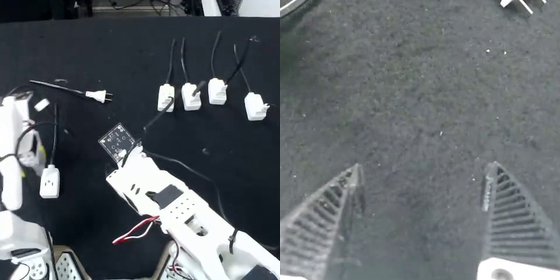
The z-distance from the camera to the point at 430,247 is 15.6 cm.
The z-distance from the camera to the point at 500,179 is 12.2 cm.
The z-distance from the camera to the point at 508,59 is 19.1 cm.
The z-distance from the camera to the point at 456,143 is 17.2 cm.
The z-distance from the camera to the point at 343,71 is 17.5 cm.
